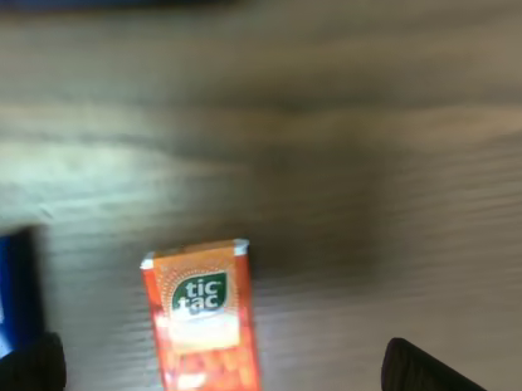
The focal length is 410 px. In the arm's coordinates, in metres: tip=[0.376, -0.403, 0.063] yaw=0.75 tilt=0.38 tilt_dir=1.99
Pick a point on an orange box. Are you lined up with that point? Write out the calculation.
Orange box: at (200, 327)
Where the gripper would land: (199, 287)
Error right in the image ~ 0.001 m
Error up in the image ~ -0.016 m
Image right, in the arm's axes = (cos(yaw), sin(yaw)) = (cos(0.75), sin(0.75)) = (0.732, 0.682)
Image up, in the arm's axes = (-sin(yaw), cos(yaw)) = (-0.682, 0.732)
Move = error right * image right + error up * image up = 0.001 * (0.732, 0.682) + (-0.016) * (-0.682, 0.732) = (0.012, -0.011) m
Goal = tip + move = (0.376, -0.403) + (0.012, -0.011) = (0.388, -0.414) m
Distance to move = sqrt(0.012**2 + (-0.011)**2) = 0.016 m
Lined up (within 0.02 m)? 0.016 < 0.02, so yes
